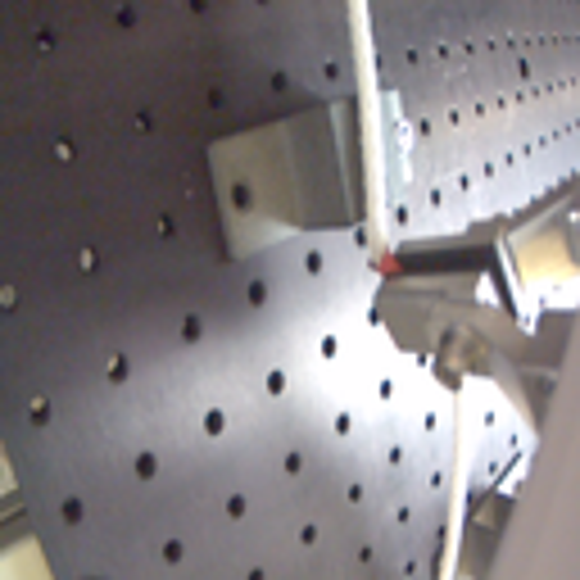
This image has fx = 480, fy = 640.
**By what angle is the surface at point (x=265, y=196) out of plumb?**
Around 89 degrees.

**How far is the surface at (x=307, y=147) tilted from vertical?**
Around 3 degrees.

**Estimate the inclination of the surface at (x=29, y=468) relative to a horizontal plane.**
Around 0 degrees.

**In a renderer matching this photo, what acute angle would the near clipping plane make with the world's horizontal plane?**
Around 35 degrees.

